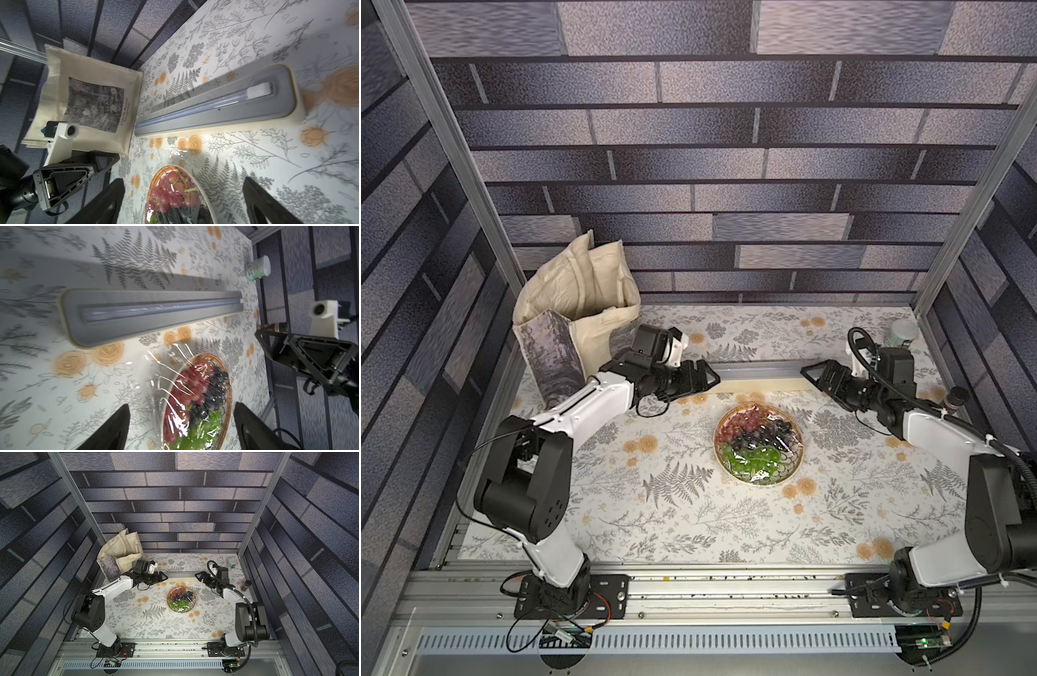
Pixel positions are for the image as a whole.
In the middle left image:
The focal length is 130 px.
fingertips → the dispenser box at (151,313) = 10cm
